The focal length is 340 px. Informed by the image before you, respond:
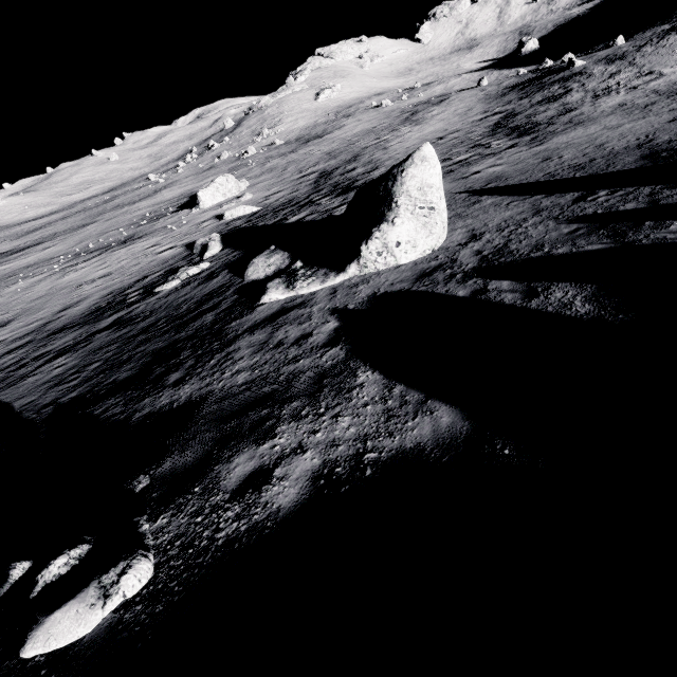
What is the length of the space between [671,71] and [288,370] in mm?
40842

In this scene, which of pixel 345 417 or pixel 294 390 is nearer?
pixel 345 417

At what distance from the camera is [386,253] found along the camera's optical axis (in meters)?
9.98

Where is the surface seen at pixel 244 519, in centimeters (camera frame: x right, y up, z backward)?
(-115, -223, -416)

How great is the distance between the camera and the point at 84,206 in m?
68.5

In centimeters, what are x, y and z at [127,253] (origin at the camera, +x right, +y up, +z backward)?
(-1706, 688, -2736)

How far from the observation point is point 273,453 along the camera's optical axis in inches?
197

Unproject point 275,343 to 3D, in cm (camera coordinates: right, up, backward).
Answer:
(-158, -12, -850)

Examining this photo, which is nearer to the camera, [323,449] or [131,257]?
[323,449]

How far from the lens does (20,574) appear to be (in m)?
4.35

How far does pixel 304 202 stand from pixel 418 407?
22834 millimetres

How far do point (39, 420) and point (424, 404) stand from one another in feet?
34.8

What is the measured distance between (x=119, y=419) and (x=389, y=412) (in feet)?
21.4

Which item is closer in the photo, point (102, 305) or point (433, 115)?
point (102, 305)

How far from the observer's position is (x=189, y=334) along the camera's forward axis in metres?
11.0

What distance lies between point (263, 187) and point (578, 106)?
28.5m

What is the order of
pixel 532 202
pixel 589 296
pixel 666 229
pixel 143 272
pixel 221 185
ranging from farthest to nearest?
pixel 221 185, pixel 143 272, pixel 532 202, pixel 666 229, pixel 589 296

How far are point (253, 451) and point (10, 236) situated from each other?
7612 cm

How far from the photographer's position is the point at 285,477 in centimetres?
459

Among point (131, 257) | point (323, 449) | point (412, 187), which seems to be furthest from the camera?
point (131, 257)

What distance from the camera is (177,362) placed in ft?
31.3

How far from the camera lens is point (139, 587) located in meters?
3.61

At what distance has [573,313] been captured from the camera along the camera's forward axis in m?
5.80
